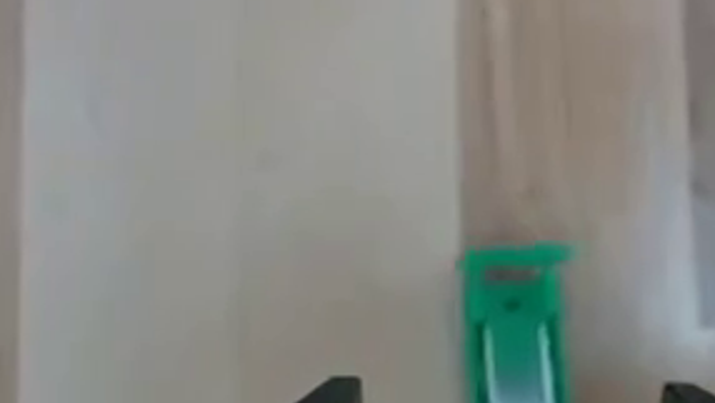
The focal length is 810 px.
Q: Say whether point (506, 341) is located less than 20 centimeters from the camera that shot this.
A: yes
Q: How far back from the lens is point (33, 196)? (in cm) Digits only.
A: 16.9
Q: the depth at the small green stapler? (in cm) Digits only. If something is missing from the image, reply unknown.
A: 13.0
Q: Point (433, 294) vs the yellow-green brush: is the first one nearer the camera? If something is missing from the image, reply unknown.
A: unknown
